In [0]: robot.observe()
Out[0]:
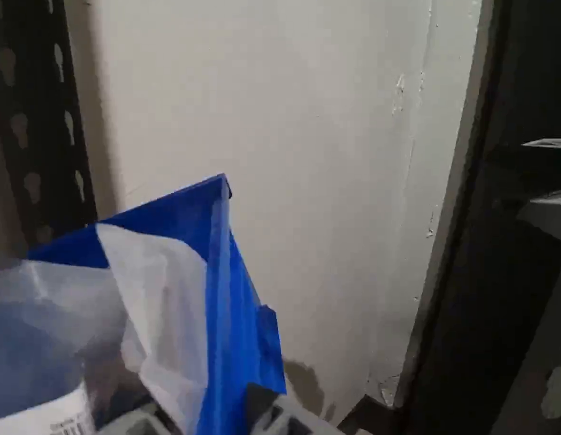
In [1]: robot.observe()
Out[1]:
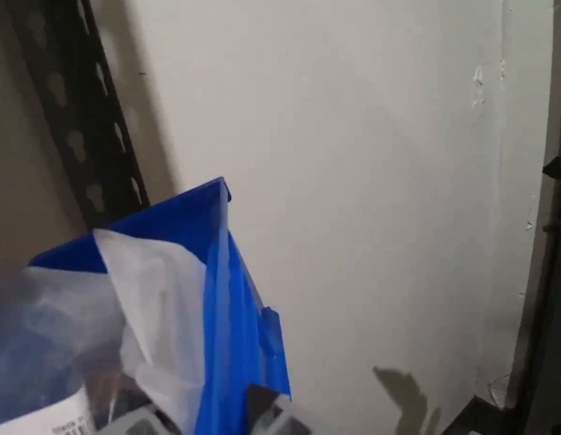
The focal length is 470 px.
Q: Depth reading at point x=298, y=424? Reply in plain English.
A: 0.099 m, roughly.
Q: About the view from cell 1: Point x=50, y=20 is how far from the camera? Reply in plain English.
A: Roughly 0.268 m from the viewpoint.
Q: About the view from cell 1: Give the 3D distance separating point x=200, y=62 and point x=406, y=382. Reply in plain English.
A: I get 0.644 m.
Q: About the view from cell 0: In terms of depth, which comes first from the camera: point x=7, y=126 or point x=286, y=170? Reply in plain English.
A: Point x=7, y=126 is closer.
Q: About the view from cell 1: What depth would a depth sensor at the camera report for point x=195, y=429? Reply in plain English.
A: I'd estimate 0.103 m.
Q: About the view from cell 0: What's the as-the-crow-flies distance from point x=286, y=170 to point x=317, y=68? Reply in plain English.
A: I get 0.119 m.
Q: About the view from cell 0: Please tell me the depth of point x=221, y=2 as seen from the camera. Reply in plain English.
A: 0.397 m from the camera.
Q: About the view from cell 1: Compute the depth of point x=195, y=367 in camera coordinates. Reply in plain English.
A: Estimated at 0.116 m.
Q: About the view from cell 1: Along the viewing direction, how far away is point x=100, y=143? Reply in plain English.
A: 0.304 m from the camera.
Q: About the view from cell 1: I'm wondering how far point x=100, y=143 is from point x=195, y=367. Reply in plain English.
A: Estimated: 0.230 m.
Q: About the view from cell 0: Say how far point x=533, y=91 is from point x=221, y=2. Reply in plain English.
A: Roughly 0.512 m in a straight line.
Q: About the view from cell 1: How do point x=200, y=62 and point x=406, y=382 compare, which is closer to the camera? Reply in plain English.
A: It looks like point x=200, y=62 is nearer.
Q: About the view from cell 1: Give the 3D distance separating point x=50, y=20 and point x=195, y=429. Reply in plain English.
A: About 0.266 m, straight-line.
